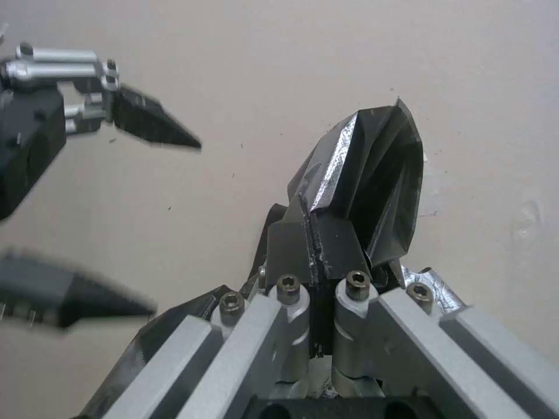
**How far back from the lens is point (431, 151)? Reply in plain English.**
The depth of point (431, 151) is 35.1 cm.

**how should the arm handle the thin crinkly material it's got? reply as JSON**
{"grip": "firm but gentle", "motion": "slow", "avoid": "sharp tugs that could tear it"}

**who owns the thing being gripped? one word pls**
Unknown

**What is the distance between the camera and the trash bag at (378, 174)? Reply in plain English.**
Measured from the camera, the trash bag at (378, 174) is 15.4 cm away.

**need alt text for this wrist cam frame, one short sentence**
A gripper's dark fingers hold crumpled, shiny black plastic above a pale surface, with another gripper at the left.

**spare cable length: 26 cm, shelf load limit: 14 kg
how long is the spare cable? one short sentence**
The spare cable is 26 cm long.

